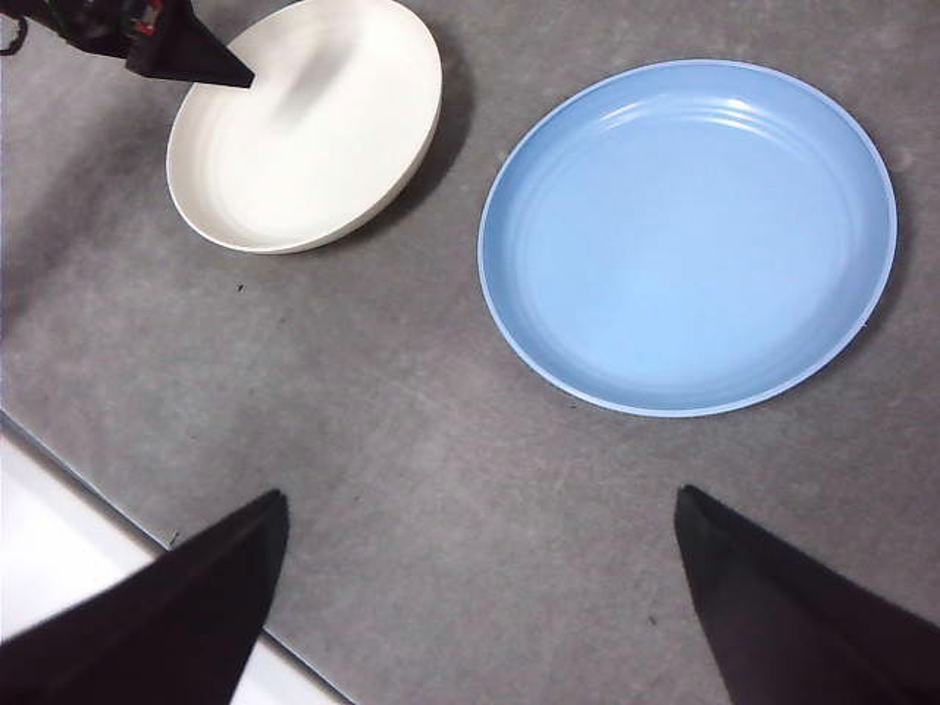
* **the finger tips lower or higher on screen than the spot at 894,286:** lower
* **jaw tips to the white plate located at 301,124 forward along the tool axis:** 0.38 meters
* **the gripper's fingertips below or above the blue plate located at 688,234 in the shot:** below
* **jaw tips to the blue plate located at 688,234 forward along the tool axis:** 0.24 meters
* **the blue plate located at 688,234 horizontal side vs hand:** right
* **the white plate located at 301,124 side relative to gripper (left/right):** left
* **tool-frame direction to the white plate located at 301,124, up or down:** up
